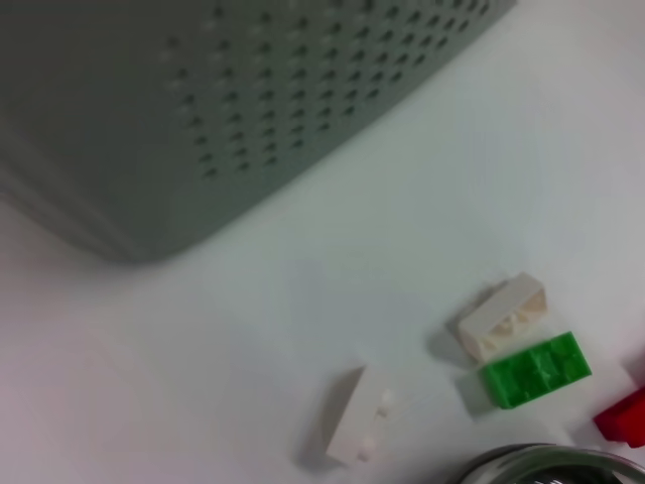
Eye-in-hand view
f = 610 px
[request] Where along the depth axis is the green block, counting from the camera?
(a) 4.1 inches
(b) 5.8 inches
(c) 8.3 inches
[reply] c
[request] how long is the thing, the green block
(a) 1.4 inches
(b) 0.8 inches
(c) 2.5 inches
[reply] a
